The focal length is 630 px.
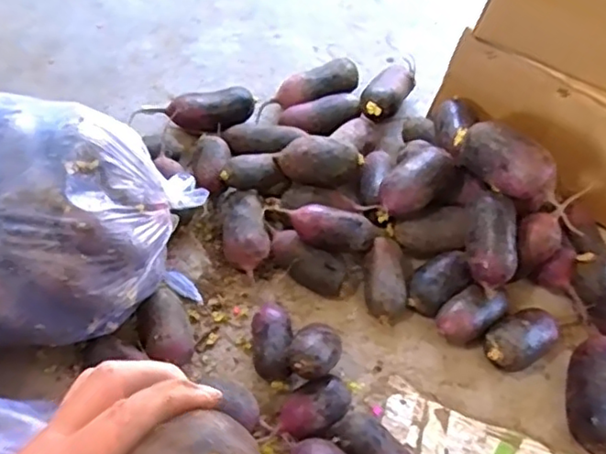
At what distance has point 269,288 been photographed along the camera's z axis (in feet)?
2.83

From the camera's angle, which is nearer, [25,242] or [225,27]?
[25,242]

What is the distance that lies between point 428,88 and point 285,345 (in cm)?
57.4

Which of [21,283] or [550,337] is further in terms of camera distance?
[550,337]

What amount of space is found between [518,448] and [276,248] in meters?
0.39

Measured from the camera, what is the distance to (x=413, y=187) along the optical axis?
0.86 metres

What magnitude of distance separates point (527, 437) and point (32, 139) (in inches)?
26.78

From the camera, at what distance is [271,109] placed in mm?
1022

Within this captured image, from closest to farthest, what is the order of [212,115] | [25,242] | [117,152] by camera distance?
1. [25,242]
2. [117,152]
3. [212,115]

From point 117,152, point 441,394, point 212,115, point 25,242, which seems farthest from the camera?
point 212,115

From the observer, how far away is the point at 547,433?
2.663ft

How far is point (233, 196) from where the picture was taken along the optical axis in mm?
899

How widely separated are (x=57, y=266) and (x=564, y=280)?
660 mm

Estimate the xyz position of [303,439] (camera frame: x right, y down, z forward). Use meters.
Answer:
(0.001, 0.242, 0.717)

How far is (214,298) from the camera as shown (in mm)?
845

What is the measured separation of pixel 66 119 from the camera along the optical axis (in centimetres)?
68.3

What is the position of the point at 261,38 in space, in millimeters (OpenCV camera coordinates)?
(-76, -344, 1152)

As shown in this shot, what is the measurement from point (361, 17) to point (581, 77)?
0.48 meters

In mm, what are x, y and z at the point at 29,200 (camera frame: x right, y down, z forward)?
(-283, -27, 640)

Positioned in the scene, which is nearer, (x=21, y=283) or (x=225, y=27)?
(x=21, y=283)

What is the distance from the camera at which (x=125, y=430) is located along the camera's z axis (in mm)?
250

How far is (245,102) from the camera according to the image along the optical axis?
982 mm

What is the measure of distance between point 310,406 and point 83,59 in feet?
2.28
